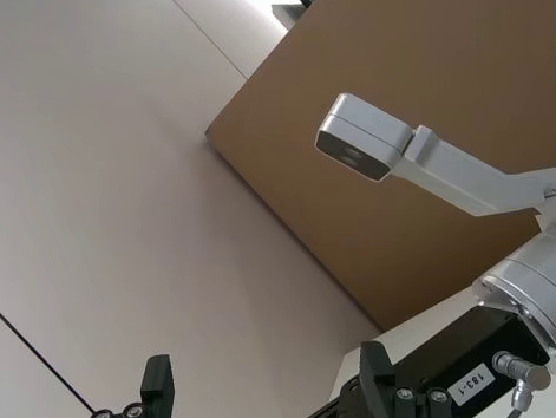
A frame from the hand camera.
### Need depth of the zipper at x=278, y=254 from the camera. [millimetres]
I can't find the zipper in this picture.

### Any big brown board in view? Return a boolean.
true

### Depth of the spot at pixel x=396, y=195 from the viewer (millimetres)?
867mm

### Please determine how far apart the spot at pixel x=257, y=403 and the spot at pixel x=71, y=129 are. [millimetres]
511mm

